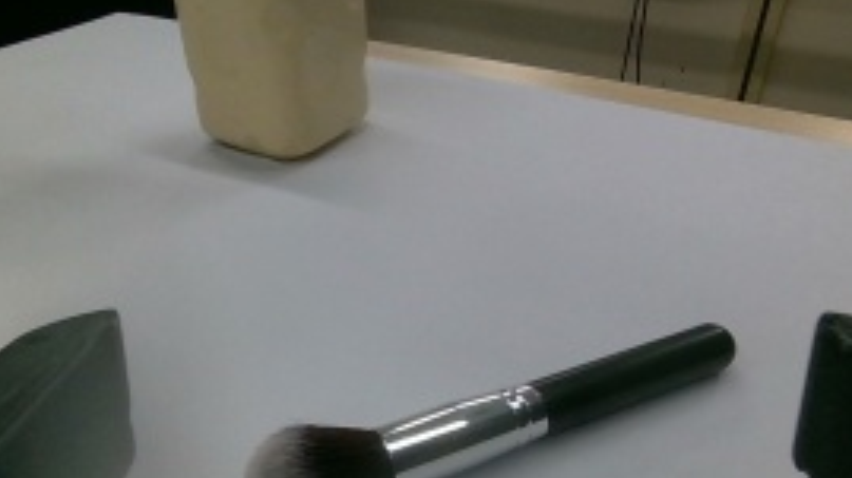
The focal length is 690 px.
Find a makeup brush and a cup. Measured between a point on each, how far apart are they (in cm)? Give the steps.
Makeup brush: pixel (327, 473), depth: about 17.8 cm
Cup: pixel (270, 1), depth: about 32.5 cm
Difference across the image: about 18.8 cm
Depth difference = 32.5 - 17.8 = 14.7 cm
Straight-line distance = sqrt(difference across the image^2 + depth difference^2) = sqrt(18.8^2 + 14.7^2) = 23.9 cm
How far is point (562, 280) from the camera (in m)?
0.281
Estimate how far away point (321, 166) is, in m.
0.376
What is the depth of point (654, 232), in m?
0.310
